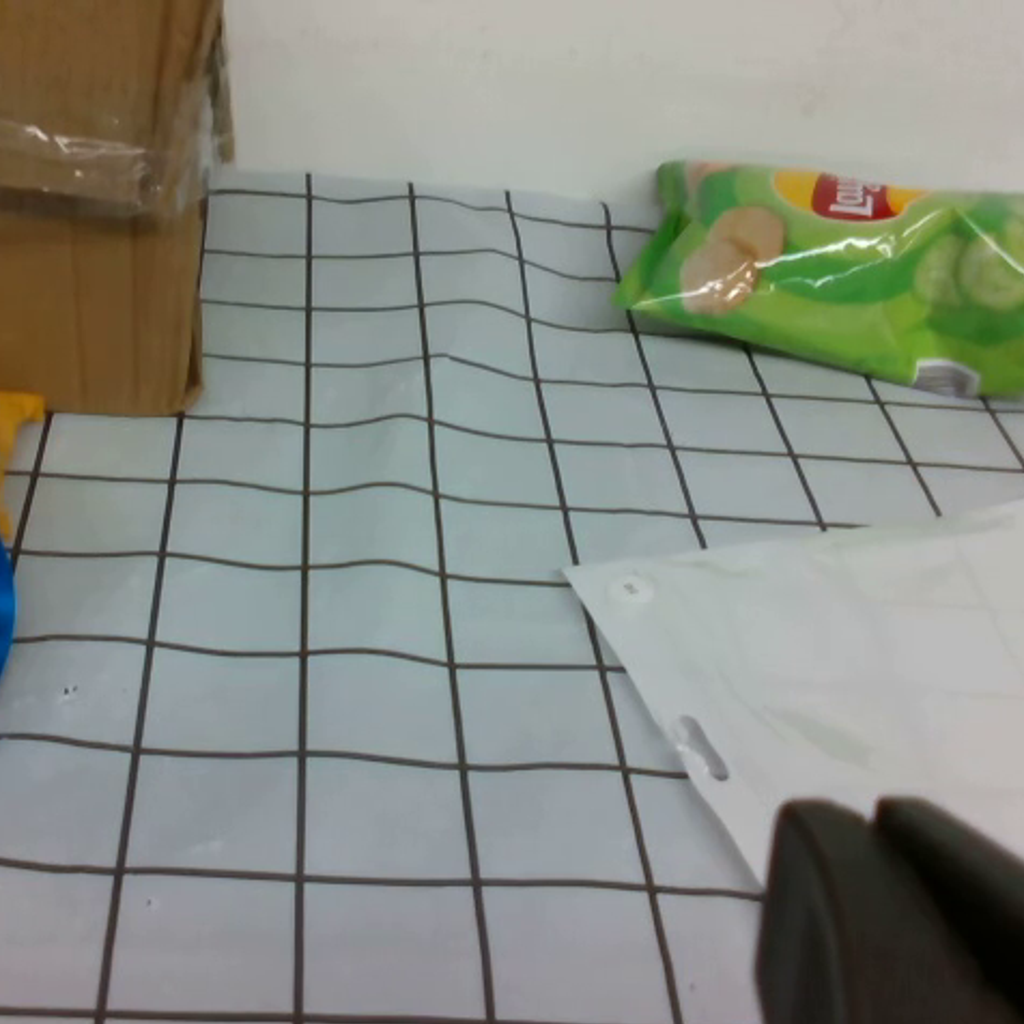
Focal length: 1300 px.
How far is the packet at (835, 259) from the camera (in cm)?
54.2
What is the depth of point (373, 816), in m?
0.370
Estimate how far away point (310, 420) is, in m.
0.501
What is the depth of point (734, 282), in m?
0.543
